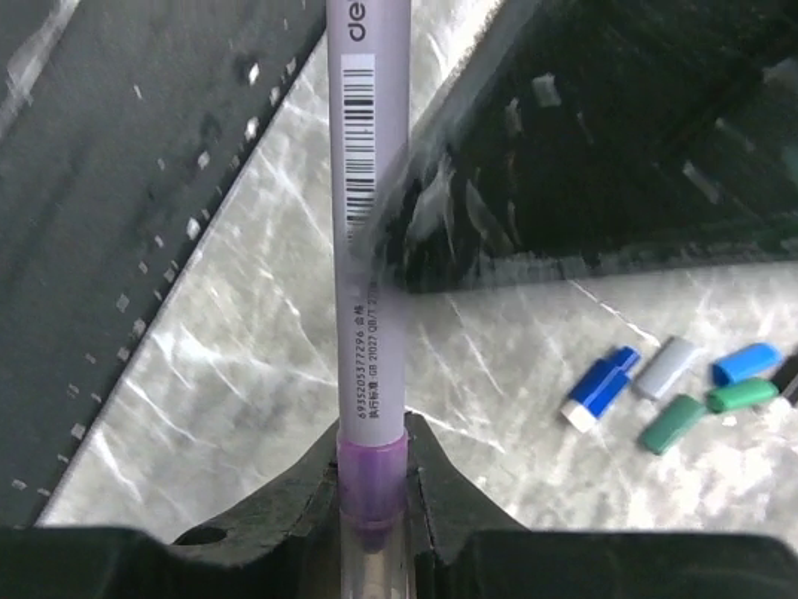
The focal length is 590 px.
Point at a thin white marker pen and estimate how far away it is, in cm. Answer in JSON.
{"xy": [369, 30], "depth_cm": 7.5}
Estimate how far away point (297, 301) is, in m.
0.213
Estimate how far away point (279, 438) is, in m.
0.223
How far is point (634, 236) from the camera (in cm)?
6.7
